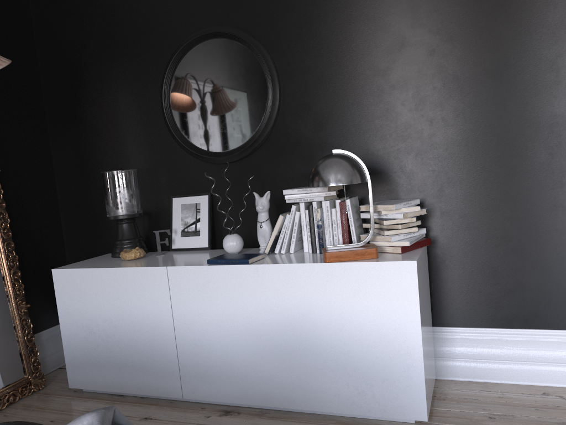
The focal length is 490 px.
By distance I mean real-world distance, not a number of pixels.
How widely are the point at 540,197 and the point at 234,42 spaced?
214cm

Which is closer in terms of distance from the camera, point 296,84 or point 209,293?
point 209,293

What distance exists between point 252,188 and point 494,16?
180 centimetres

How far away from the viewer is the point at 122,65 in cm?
366

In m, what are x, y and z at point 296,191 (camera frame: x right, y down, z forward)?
(0.08, -0.19, 2.97)

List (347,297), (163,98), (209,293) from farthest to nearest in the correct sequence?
(163,98) > (209,293) > (347,297)

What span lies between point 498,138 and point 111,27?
2.83 m

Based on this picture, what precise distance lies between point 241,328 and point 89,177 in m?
1.95

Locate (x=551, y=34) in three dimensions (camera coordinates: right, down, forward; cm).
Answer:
(146, -101, 265)

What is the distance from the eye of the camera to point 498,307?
9.63ft

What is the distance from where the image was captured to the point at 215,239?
3.57 m

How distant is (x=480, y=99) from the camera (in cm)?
282

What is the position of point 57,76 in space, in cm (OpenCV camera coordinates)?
(-179, -116, 390)

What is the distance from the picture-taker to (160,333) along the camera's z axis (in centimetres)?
305

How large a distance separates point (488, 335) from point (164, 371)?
6.57 feet

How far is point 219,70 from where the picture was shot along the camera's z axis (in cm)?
335

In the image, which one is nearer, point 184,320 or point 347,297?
point 347,297

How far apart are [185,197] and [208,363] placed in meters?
1.24

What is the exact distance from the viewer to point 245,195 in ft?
10.3

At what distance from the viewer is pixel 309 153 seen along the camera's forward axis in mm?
3233

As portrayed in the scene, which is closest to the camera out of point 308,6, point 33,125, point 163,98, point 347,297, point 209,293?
point 347,297

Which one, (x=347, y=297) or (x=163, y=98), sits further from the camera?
(x=163, y=98)

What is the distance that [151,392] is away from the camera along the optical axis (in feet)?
10.3
